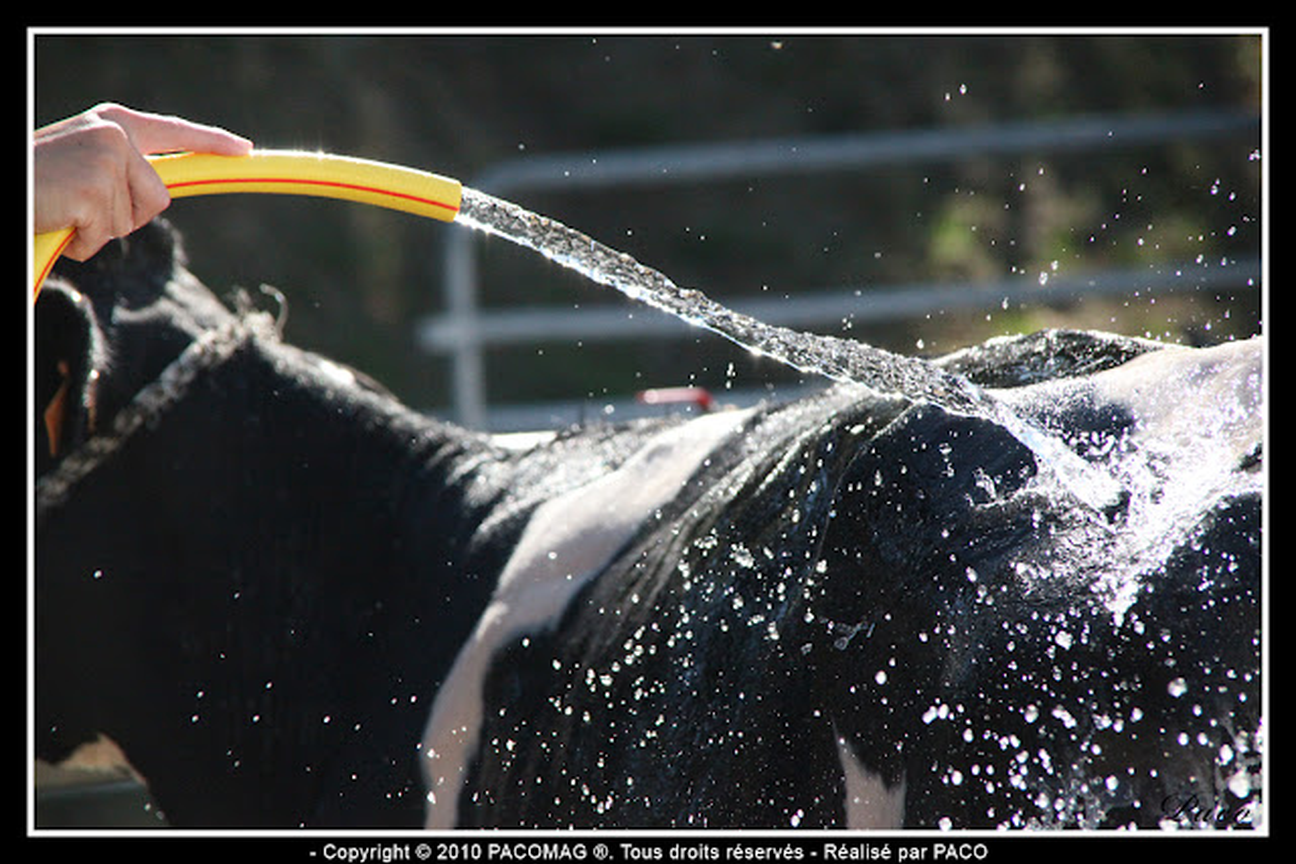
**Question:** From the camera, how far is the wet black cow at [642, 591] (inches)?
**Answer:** I'd say 83.3in.

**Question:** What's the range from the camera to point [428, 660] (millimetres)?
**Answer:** I'd estimate 2226mm.

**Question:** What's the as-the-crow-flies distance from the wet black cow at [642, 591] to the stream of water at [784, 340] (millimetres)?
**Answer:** About 305mm apart.

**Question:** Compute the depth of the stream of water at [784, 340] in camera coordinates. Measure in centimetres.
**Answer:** It's roughly 198.5cm from the lens.

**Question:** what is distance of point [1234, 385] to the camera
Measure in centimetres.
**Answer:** Looks like 184.7cm.

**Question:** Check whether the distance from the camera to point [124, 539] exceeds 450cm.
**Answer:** no

